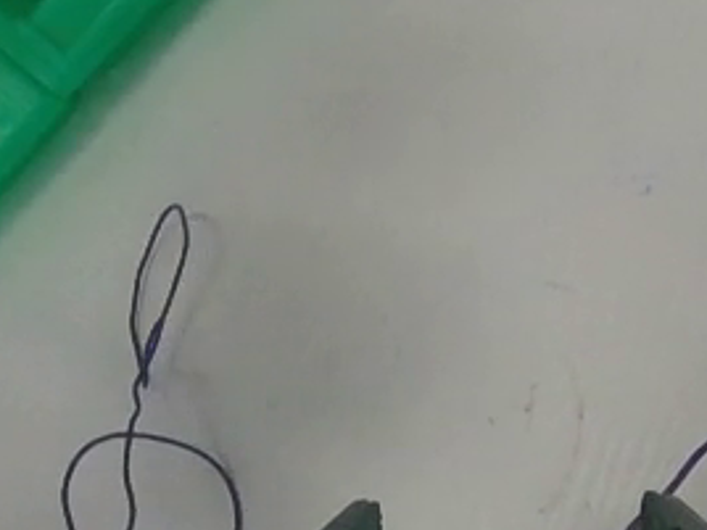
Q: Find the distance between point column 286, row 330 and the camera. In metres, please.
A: roughly 0.354 m
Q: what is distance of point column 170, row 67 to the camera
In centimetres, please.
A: roughly 44.1 cm
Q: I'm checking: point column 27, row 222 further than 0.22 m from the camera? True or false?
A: true
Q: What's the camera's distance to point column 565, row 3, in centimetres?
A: roughly 32.5 cm
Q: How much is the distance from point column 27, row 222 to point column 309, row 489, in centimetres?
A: roughly 20.7 cm
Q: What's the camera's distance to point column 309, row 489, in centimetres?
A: roughly 32.5 cm
